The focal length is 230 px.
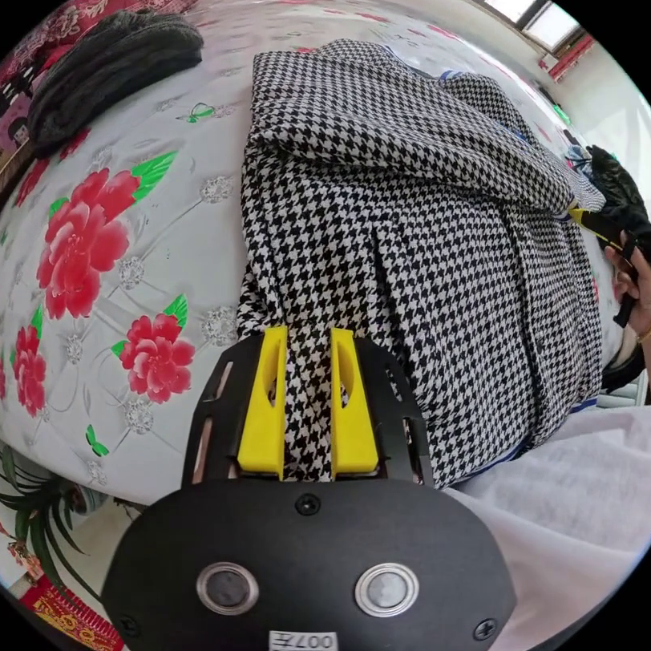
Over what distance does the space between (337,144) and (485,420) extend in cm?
29.6

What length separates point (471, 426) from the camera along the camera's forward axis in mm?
179

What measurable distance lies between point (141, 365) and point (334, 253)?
20.1cm

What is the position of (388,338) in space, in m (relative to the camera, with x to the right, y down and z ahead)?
(0.050, 0.010, 0.174)

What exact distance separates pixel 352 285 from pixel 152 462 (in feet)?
0.823

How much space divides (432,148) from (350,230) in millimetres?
135

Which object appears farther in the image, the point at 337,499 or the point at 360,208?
the point at 360,208

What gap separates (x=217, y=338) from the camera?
175 mm

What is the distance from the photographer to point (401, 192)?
0.631 ft

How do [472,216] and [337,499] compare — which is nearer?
[337,499]

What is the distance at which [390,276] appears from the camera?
17.7cm

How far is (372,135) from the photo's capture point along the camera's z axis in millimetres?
158

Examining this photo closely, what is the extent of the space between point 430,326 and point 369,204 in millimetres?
118

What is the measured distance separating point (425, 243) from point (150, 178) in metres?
0.307

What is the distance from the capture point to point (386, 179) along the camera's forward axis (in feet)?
0.622

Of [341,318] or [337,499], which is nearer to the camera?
[337,499]

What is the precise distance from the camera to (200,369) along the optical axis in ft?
0.573

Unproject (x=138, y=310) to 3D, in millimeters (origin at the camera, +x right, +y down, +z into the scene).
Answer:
(-175, -15, 166)

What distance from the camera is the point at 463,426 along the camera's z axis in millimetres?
179

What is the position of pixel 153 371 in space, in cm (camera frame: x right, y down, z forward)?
(-15.6, 4.1, 16.6)

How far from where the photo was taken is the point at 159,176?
0.178m
